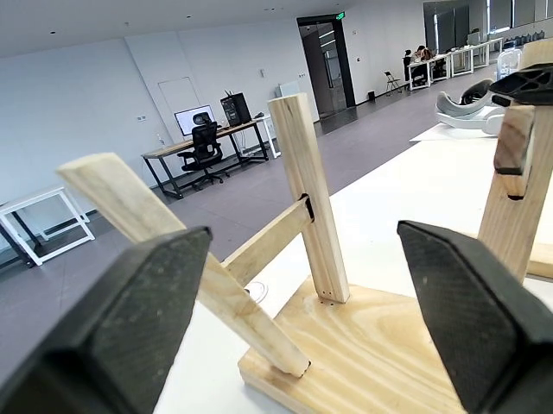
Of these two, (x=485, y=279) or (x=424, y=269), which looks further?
(x=424, y=269)

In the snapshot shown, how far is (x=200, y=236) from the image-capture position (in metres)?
0.09

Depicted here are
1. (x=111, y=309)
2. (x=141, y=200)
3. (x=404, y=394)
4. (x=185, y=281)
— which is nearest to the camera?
(x=111, y=309)

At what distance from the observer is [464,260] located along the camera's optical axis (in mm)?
63

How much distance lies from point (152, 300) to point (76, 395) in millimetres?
22

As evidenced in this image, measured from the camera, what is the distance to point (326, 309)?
27.5 centimetres

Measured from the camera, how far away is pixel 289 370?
0.702ft

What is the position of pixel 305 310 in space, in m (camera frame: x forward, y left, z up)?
(0.282, -0.023, -0.097)

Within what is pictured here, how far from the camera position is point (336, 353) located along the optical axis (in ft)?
0.75

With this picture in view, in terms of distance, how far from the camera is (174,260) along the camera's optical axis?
74 mm

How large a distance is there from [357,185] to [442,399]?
49.6cm

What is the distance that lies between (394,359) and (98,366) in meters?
0.22

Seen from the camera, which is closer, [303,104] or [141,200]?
[141,200]

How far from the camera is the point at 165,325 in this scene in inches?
2.71

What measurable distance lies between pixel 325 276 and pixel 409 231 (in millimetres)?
187

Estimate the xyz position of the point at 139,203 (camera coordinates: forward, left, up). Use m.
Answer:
(0.119, 0.066, 0.008)

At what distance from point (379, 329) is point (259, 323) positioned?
12.1 centimetres

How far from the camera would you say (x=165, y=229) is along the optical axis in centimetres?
12.2

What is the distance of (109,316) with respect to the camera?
0.05 meters

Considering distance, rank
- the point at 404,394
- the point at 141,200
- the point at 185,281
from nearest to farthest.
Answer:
the point at 185,281 → the point at 141,200 → the point at 404,394

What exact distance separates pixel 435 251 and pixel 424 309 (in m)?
0.02

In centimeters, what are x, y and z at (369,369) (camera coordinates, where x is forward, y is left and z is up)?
(20.9, -6.8, -11.9)

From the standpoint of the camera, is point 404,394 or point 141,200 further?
point 404,394
